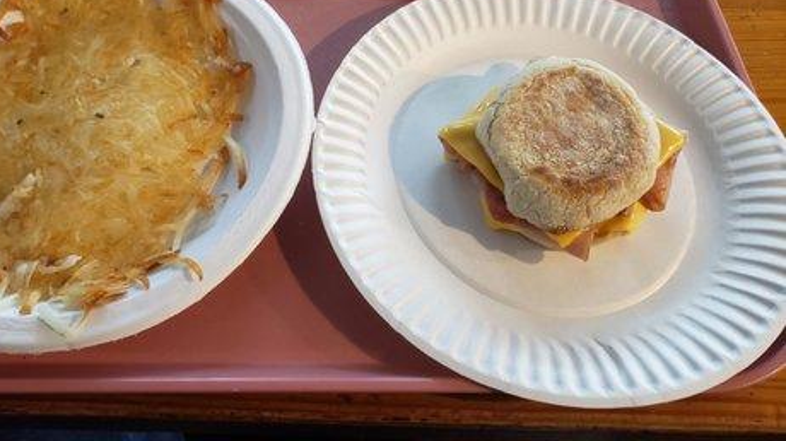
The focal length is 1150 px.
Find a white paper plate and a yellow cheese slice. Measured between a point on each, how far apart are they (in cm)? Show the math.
White paper plate: at (525, 288), depth: about 50.1 cm
Yellow cheese slice: at (487, 170), depth: about 51.3 cm
Offset across the image: about 5.3 cm
Depth offset = 51.3 - 50.1 = 1.2 cm
Straight-line distance = sqrt(offset across the image^2 + depth offset^2) = sqrt(5.3^2 + 1.2^2) = 5.4 cm
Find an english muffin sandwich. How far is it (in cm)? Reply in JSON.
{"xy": [566, 154], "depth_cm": 50.0}
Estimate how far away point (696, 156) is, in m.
0.54
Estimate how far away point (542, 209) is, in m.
0.49
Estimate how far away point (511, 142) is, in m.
0.50
